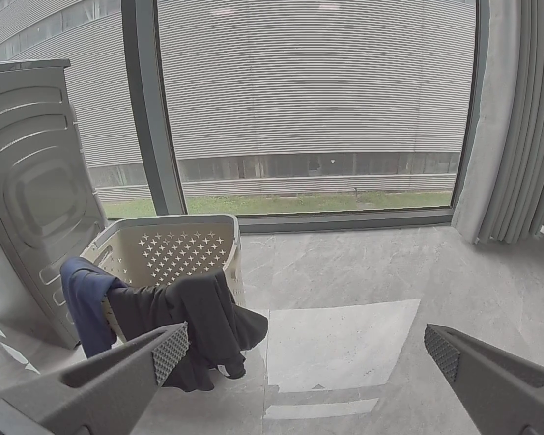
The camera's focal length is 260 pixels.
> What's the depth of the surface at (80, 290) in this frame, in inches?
17.6
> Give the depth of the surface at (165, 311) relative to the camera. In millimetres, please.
466
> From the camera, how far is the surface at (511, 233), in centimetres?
86.6
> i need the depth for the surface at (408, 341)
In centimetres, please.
64.5
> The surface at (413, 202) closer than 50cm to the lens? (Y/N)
N.
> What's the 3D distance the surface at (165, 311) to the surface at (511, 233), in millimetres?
1350
